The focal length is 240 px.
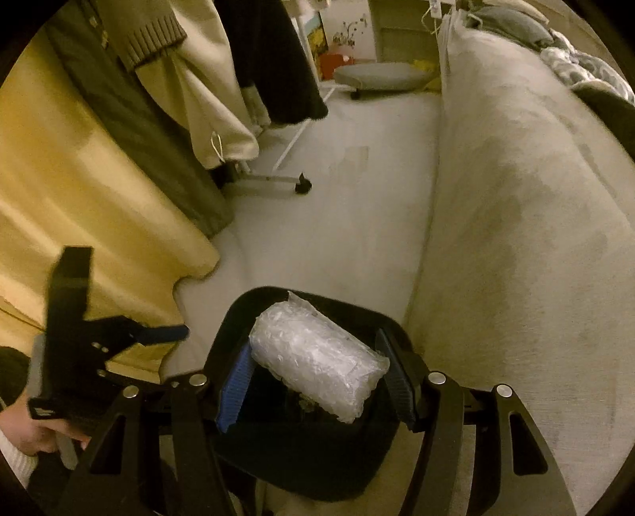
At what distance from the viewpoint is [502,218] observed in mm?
142

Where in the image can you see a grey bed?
(535,199)

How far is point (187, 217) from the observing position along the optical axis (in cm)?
59.6

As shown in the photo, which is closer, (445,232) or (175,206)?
(445,232)

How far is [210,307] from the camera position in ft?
2.01

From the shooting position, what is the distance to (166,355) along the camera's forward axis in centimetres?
57.2

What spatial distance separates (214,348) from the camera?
10.24 inches

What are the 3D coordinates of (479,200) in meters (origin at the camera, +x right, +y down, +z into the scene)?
(0.156, -0.064, 0.190)

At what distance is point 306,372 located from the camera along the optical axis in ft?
0.30

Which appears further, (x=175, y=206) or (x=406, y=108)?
(x=406, y=108)

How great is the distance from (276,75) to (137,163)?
34.7cm

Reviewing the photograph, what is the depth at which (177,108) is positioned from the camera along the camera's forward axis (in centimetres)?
32.4

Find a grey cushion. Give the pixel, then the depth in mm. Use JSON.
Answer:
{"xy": [376, 77], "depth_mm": 837}

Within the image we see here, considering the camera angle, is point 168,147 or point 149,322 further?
point 149,322

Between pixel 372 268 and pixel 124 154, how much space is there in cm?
61.5

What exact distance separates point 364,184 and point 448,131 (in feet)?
0.97

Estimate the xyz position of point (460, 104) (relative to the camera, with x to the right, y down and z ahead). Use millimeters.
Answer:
(305, -346, 364)

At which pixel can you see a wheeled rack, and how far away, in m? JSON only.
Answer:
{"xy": [304, 187], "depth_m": 0.689}

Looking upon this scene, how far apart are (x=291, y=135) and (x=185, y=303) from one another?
697mm

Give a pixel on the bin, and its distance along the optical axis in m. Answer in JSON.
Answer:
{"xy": [238, 318], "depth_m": 0.279}

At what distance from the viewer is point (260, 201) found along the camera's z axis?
29.06 inches
